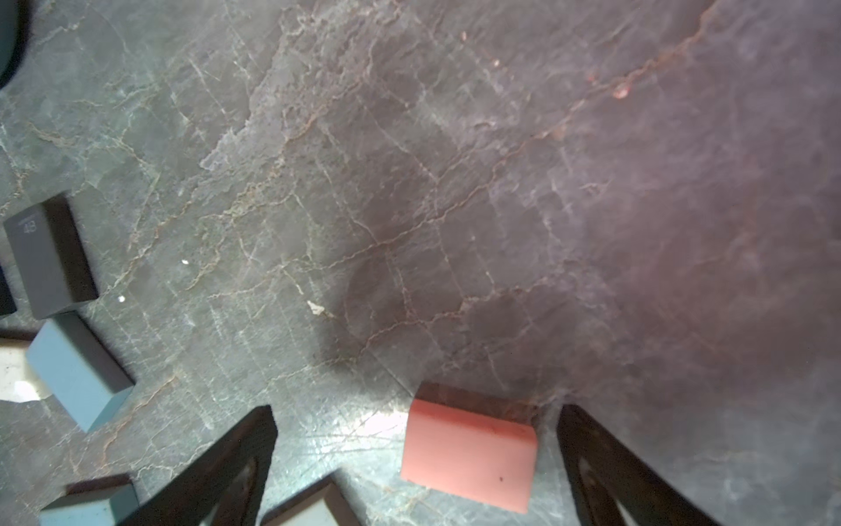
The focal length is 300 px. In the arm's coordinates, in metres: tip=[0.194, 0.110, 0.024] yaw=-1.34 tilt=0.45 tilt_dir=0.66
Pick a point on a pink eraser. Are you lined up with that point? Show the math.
Pink eraser: at (468, 453)
Where the gripper would land: (422, 407)
Offset right in the picture ≈ 0.017 m
Offset up in the picture ≈ -0.012 m
Picture right, in the arm's axes = (cos(yaw), sin(yaw)) = (cos(-1.34), sin(-1.34)) = (0.229, -0.973)
Picture up, in the arm's axes = (-sin(yaw), cos(yaw)) = (0.973, 0.229)
Move = offset right × picture right + offset up × picture up = 0.017 × (0.229, -0.973) + (-0.012) × (0.973, 0.229) = (-0.008, -0.019) m
Goal = tip + move = (0.194, 0.110) + (-0.008, -0.019) = (0.186, 0.091) m
Length of the move = √((-0.008)² + (-0.019)²) = 0.021 m
Lined up (within 0.02 m)? 0.021 ≥ 0.02, so no
